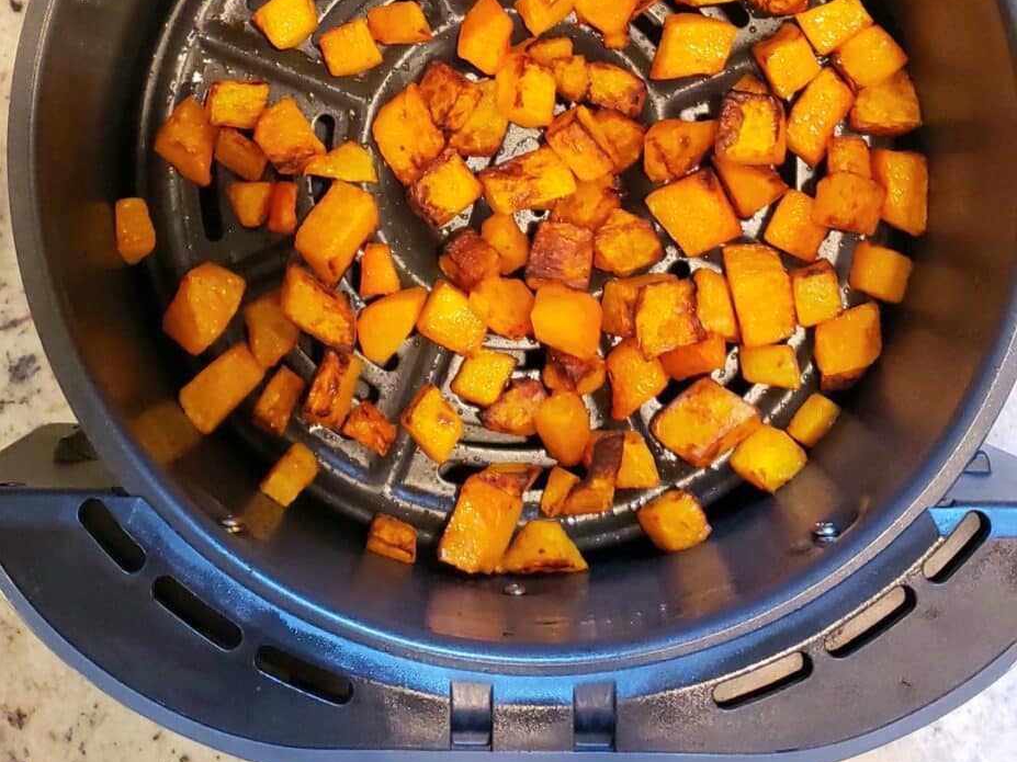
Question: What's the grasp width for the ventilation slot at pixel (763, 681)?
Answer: 7 millimetres

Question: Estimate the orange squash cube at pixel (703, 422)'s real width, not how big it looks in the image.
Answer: 19 millimetres

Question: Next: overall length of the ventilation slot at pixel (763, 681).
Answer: 22 millimetres

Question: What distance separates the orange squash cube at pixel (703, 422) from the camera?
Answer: 369 millimetres

